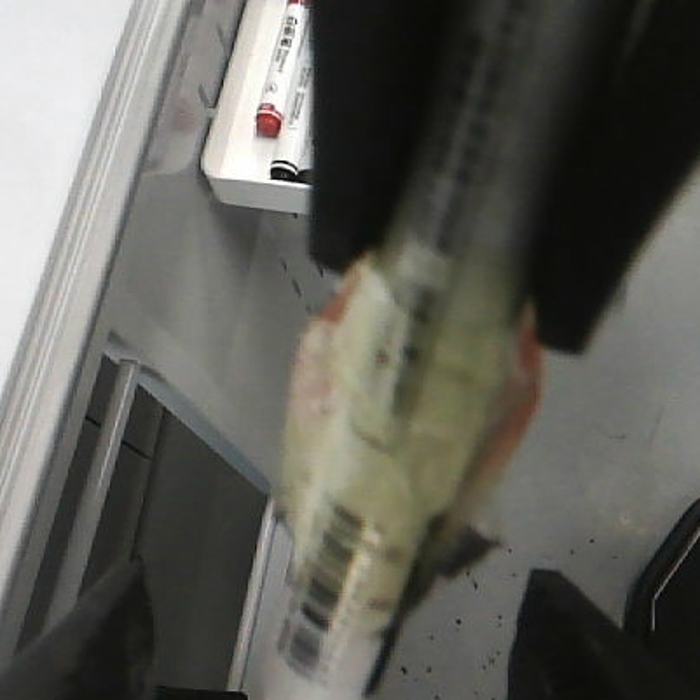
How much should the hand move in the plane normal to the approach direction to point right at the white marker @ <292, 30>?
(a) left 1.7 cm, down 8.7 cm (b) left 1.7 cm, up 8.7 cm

b

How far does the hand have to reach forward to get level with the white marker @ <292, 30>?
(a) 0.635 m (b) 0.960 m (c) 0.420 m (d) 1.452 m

c

